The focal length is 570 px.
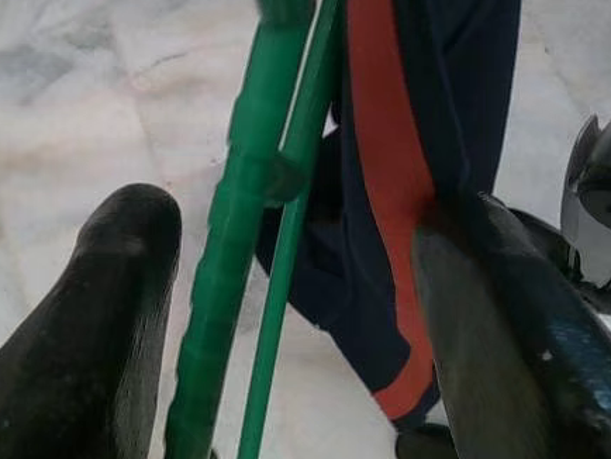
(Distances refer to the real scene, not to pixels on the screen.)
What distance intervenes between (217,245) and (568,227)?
509 mm

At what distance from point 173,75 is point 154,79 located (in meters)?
0.033

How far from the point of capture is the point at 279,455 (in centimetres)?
74.2

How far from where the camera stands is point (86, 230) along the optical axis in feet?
0.269

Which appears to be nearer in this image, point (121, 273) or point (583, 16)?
point (121, 273)

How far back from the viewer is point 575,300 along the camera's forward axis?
0.242ft

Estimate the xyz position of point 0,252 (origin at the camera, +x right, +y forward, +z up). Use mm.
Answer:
(-474, 844, -37)

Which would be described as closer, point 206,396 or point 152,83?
point 206,396

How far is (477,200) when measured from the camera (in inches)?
3.55

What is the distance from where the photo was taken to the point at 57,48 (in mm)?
907

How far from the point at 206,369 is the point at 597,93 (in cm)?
87.6

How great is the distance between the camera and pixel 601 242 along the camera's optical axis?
1.624ft

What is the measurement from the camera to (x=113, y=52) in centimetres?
89.5

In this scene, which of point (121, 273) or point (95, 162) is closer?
point (121, 273)

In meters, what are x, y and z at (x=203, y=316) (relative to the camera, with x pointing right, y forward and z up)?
(-0.015, 0.083, -0.013)

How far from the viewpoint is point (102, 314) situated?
0.063m

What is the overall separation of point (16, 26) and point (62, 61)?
0.401 ft

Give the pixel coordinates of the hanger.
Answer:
(237, 186)
